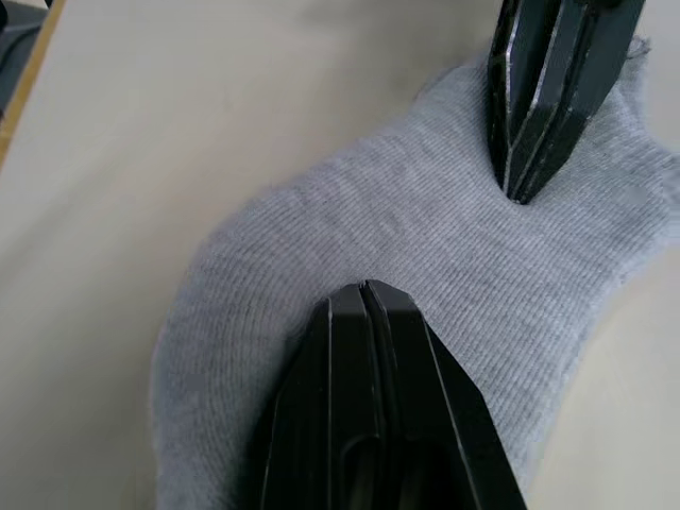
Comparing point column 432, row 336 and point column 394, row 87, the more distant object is point column 394, row 87.
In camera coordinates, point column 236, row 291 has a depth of 8 cm.
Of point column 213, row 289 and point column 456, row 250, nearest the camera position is point column 213, row 289.
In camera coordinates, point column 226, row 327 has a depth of 7 cm.
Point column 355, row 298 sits 9 cm from the camera.
